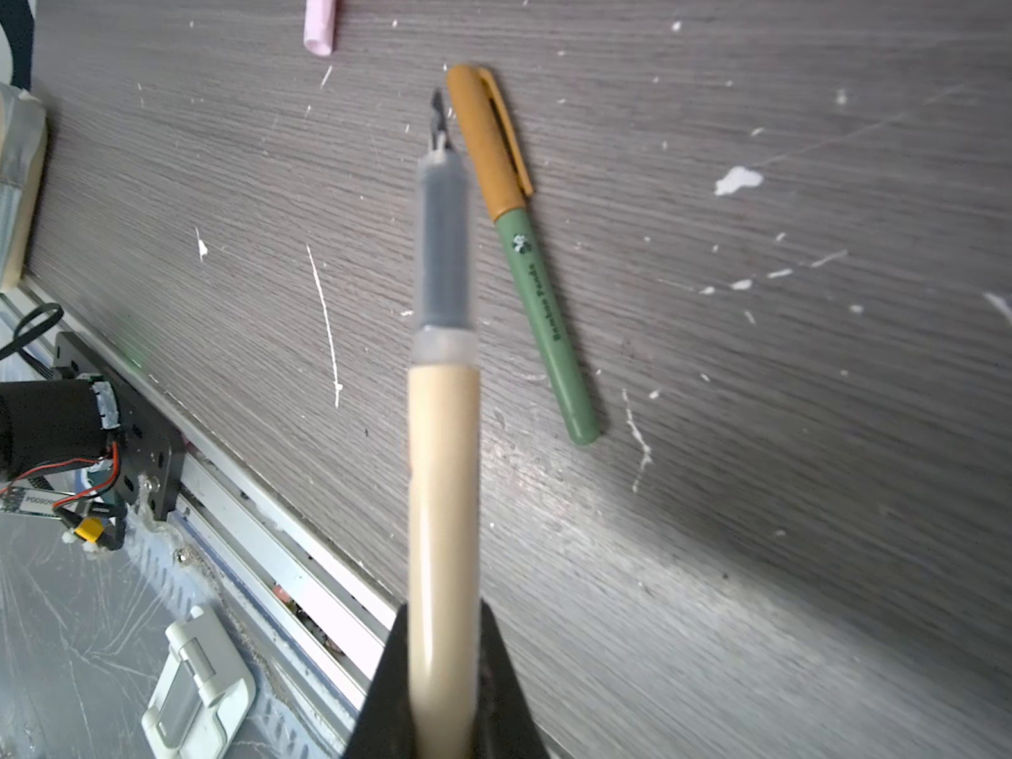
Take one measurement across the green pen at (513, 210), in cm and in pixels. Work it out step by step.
Real size ≈ 13.5 cm
Endpoints: (465, 65), (591, 442)
Size in pixels = √((591 − 465)² + (442 − 65)²) = 397 px
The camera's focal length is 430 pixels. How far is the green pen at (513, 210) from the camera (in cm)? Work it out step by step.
Distance = focal length × real size / size in pixels = 430 × 13.5 / 397 = 14.6 cm
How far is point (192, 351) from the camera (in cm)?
28.3
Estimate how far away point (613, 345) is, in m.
0.146
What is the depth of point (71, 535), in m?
0.358
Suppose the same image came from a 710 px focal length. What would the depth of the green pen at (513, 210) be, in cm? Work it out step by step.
Distance = focal length × real size / size in pixels = 710 × 13.5 / 397 = 24.1 cm
